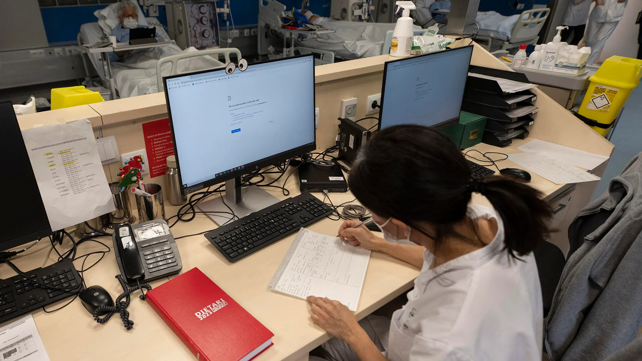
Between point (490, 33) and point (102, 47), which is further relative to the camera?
point (490, 33)

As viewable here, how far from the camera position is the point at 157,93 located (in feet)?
4.20

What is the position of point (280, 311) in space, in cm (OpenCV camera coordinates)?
(-9, 30, 91)

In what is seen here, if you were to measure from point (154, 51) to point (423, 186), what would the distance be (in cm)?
376

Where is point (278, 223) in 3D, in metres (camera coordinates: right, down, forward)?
(-0.13, 0.13, 1.20)

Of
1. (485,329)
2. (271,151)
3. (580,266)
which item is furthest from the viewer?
(271,151)

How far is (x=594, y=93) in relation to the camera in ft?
6.47

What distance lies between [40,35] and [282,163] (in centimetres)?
342

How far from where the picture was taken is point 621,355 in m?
0.61

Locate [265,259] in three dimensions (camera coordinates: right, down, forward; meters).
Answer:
(-0.15, 0.22, 1.07)

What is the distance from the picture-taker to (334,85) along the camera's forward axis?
1611 mm

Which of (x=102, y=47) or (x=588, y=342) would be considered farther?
(x=102, y=47)

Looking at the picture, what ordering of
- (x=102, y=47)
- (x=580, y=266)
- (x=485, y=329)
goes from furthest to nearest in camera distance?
(x=102, y=47) > (x=580, y=266) > (x=485, y=329)

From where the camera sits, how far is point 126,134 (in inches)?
46.0

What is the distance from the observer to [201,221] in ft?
4.05

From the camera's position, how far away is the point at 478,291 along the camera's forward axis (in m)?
0.69

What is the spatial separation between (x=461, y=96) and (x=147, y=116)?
1.32m

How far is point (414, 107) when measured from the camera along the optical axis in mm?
1567

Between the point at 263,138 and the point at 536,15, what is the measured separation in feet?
20.6

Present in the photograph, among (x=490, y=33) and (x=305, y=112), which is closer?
(x=305, y=112)

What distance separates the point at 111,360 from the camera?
0.77 metres

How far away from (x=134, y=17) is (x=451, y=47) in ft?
10.2

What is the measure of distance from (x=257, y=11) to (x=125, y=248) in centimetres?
476
